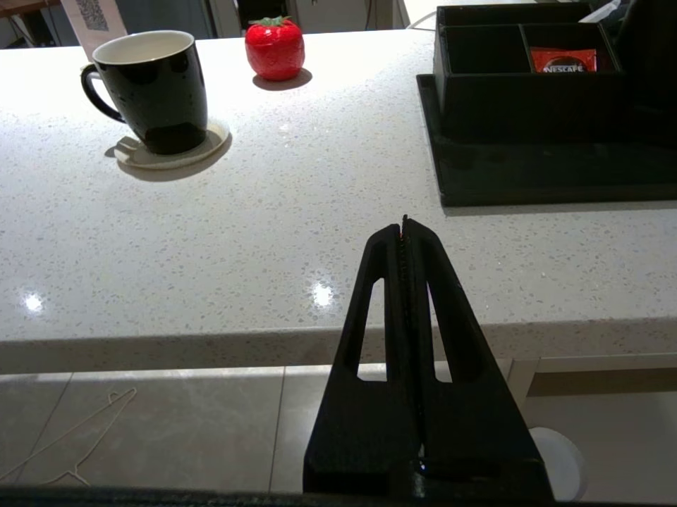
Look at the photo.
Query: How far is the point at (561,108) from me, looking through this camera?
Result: 0.399 m.
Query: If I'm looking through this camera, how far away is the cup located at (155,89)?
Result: 0.409 m.
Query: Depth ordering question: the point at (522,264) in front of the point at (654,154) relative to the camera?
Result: Yes.
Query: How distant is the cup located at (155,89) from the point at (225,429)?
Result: 0.935 m.
